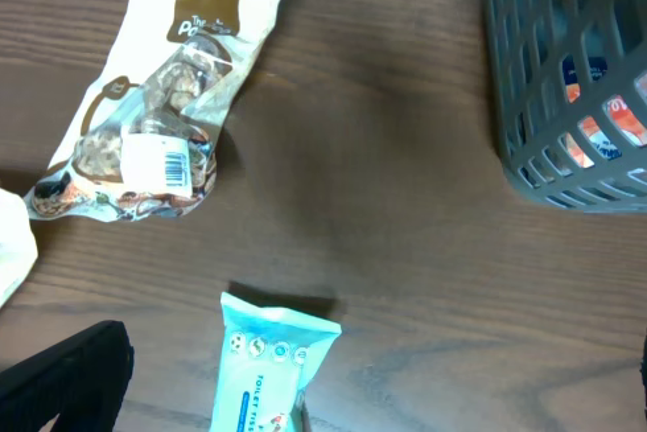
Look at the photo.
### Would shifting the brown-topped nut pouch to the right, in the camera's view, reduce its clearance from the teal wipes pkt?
yes

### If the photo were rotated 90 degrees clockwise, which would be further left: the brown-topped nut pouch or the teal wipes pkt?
the teal wipes pkt

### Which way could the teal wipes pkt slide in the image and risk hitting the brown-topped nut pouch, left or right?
left

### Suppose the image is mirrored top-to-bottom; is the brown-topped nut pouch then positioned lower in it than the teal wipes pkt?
yes

